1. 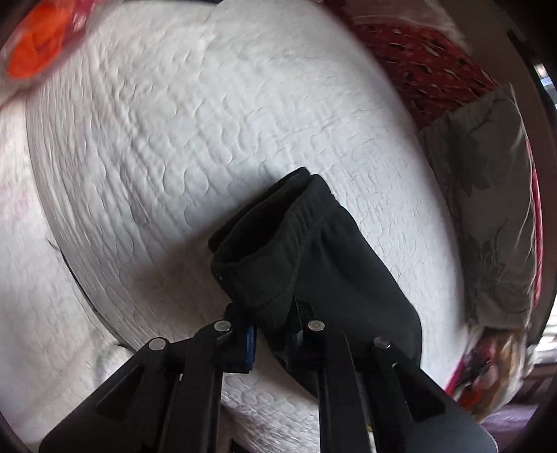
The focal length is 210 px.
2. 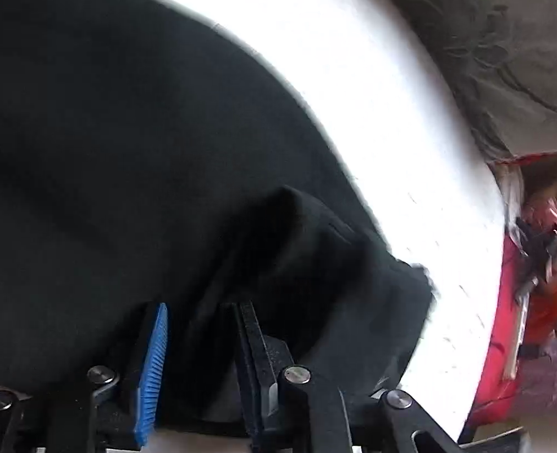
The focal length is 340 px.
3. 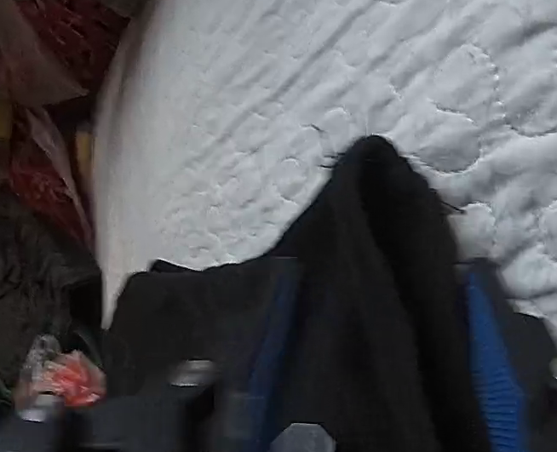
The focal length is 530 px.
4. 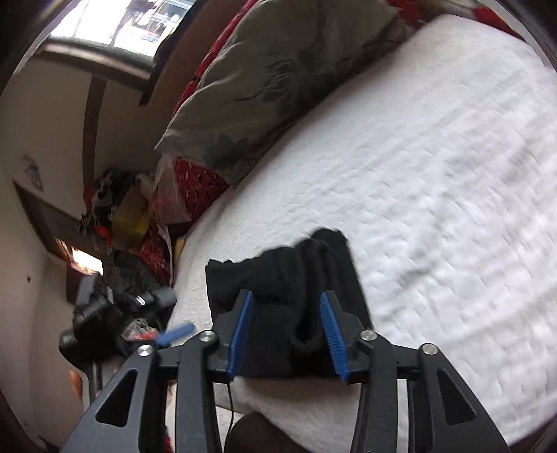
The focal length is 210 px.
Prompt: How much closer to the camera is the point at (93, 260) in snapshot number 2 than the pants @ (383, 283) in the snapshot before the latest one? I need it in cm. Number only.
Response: 2.4

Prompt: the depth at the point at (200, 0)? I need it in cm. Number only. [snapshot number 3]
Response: 30.6

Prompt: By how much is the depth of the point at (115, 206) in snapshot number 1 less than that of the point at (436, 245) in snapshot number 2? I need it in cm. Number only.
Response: 16.3

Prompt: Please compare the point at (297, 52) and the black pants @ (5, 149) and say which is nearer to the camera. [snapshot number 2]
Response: black pants @ (5, 149)

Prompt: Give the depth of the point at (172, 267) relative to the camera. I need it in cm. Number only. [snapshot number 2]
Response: 12.0

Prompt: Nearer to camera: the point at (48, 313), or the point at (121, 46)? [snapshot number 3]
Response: point at (121, 46)

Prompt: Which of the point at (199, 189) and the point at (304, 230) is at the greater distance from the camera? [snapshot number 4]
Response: point at (199, 189)

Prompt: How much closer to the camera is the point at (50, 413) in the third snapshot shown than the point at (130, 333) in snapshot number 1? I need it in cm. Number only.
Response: 6.4

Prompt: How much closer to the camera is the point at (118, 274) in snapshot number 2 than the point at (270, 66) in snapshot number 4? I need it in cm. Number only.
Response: 20.2

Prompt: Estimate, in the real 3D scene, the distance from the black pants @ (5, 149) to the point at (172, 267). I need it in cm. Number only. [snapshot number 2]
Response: 7.3

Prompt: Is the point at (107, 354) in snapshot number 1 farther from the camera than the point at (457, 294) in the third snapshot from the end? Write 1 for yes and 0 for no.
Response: 0

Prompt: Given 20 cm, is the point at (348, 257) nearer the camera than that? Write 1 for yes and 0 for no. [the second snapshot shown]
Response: 1

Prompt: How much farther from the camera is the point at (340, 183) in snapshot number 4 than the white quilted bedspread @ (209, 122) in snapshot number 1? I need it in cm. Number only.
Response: 9.4

